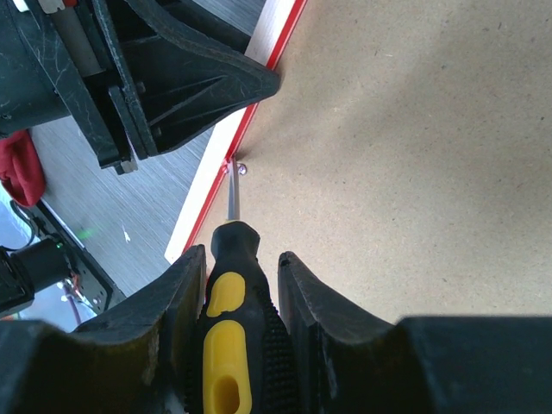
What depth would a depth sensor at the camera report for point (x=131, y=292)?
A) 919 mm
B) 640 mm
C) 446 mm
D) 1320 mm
C
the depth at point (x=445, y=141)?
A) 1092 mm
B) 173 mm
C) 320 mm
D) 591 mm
B
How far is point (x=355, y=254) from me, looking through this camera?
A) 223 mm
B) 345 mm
A
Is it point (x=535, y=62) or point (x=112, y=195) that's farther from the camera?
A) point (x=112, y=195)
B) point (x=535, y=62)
A
